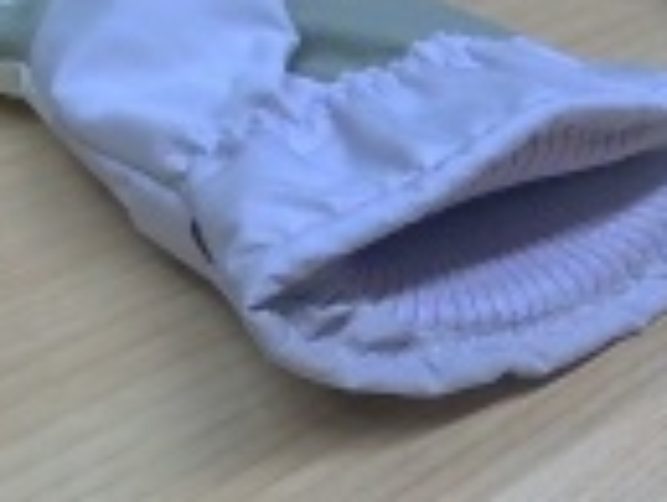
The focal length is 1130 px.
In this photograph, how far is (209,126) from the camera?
0.221 metres

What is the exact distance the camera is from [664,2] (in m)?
0.332

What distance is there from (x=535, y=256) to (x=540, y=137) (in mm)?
26

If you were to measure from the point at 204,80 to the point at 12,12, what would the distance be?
0.086 meters

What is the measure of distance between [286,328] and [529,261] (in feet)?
0.177

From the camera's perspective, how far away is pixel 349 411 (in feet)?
0.632

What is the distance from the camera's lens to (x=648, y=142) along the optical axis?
20.4cm

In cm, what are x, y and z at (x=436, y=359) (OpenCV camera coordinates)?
(1.7, 1.8, 18.4)

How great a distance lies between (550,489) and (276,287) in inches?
2.11

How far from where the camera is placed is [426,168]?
18.0 centimetres

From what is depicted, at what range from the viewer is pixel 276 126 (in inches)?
7.88

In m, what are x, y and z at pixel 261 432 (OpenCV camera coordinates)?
(-0.012, 0.030, 0.190)

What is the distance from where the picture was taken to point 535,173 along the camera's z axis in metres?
0.188

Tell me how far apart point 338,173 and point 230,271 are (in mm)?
28

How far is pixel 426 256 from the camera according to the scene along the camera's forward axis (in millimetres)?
197

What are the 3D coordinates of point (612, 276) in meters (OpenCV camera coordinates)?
(0.052, 0.005, 0.205)

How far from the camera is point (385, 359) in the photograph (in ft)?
0.587

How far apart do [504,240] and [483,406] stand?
1.25 inches
